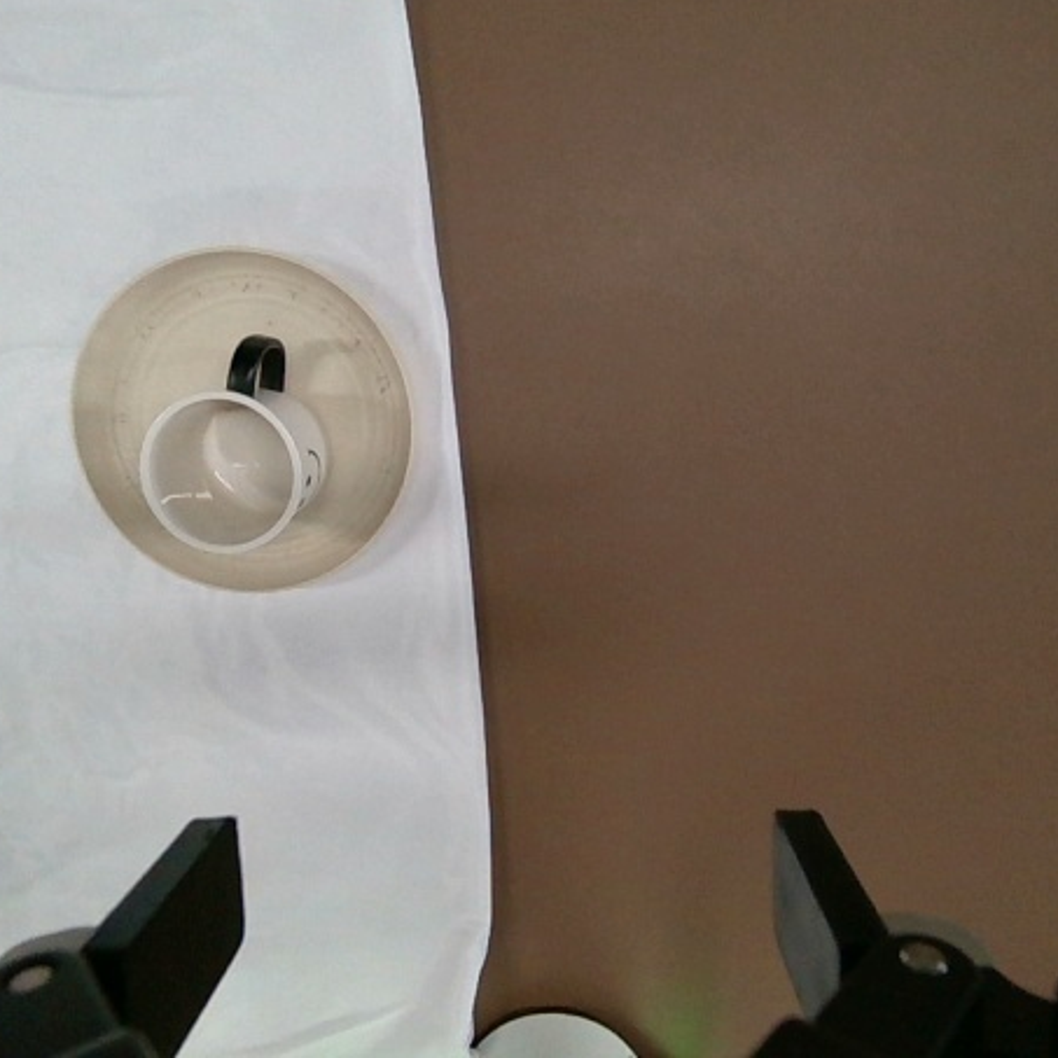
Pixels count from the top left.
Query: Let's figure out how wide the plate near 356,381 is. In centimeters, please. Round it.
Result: My estimate is 22 cm.
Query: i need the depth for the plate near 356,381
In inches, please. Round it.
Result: Approximately 24 in.
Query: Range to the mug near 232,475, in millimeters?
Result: 598 mm or so.
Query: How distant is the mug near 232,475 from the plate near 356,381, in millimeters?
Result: Somewhere around 103 mm.
